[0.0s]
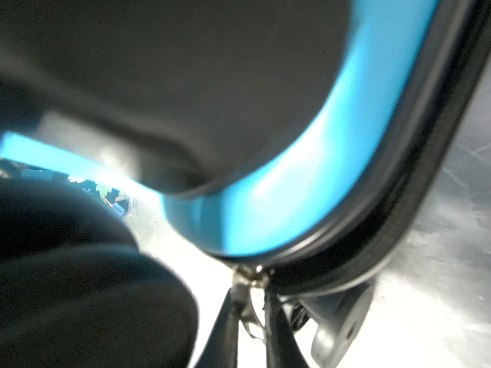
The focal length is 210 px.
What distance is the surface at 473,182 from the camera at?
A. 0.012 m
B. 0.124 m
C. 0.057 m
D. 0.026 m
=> B.
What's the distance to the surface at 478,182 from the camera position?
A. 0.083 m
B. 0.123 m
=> B.
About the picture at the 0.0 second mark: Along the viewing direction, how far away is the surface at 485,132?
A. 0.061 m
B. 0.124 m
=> B.
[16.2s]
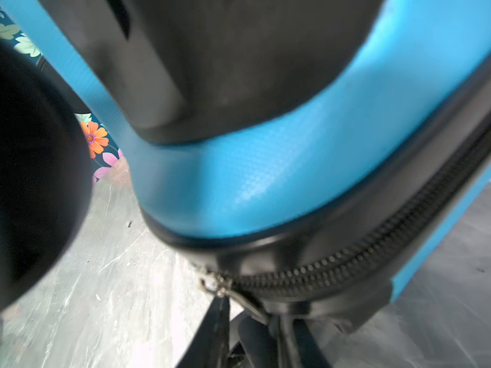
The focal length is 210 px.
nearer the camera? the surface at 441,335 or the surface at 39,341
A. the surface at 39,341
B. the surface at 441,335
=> B.
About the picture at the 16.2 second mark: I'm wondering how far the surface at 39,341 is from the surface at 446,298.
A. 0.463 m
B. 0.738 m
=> A.
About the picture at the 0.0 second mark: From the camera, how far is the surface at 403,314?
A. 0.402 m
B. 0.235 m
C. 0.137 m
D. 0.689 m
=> C.
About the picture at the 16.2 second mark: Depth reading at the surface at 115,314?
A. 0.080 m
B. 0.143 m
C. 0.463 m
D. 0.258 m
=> D.
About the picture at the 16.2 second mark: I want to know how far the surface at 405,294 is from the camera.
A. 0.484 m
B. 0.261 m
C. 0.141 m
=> C.
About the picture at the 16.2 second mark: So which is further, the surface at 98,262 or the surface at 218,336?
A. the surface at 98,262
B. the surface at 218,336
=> A.
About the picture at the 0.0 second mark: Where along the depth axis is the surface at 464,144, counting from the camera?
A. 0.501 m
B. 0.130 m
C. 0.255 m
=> B.
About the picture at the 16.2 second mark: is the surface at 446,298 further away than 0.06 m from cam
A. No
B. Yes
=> B.
